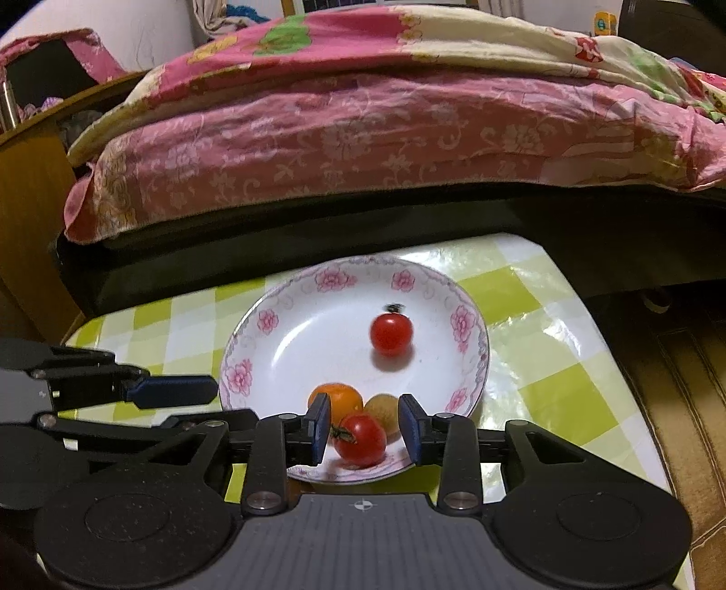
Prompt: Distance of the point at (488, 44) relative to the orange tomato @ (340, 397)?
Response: about 35.9 cm

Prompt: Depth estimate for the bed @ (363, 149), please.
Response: about 26.3 cm

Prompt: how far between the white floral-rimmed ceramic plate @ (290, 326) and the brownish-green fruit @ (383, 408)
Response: about 11.3 cm

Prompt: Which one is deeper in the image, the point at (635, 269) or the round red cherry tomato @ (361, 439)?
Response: the point at (635, 269)

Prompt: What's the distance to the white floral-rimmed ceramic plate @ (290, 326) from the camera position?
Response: about 26.1 cm

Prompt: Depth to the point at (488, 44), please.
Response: about 24.0 cm

